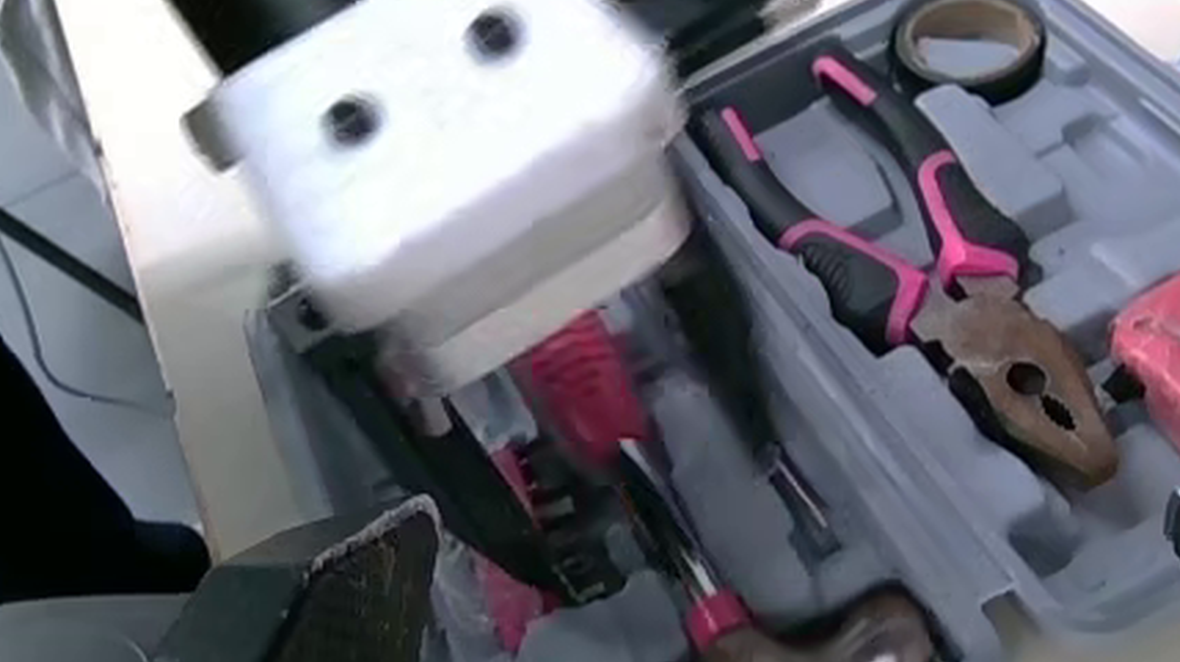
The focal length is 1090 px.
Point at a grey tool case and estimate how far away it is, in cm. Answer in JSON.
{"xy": [1134, 164], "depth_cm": 27.9}
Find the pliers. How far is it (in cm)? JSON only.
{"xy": [1004, 359], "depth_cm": 24.3}
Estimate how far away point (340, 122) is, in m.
0.129
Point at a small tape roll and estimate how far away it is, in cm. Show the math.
Pixel: (958, 20)
Endpoints: (895, 36), (1043, 56)
Span in the image = sqrt((1043 - 895)**2 + (56 - 36)**2) = 149 px
True span ~ 4.2 cm
Depth = focal length * true span / span in the image = 1090 * 4.2 / 149 = 30.7 cm
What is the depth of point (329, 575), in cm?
7.6
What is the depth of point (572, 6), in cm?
12.7
